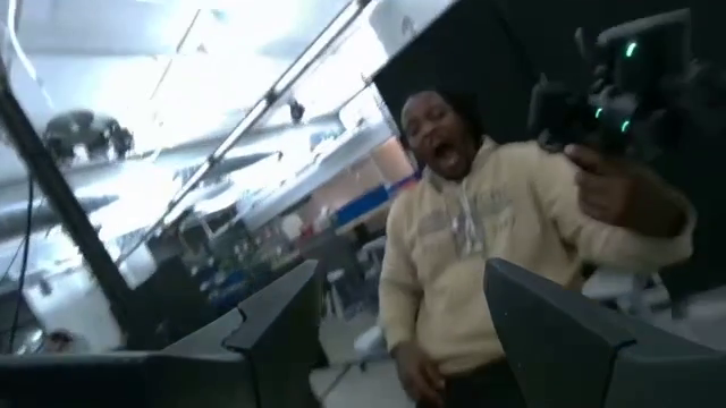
more remote of the spot at <191, 189> and the spot at <288, 331>:
the spot at <191, 189>
more remote of the spot at <129, 67> and the spot at <292, 311>:
the spot at <129, 67>
depth of the spot at <138, 45>:
2.9 metres
range to the spot at <52, 96>:
2.8 metres
point-to-point distance the spot at <151, 79>–the spot at <138, 45>:
0.4 metres
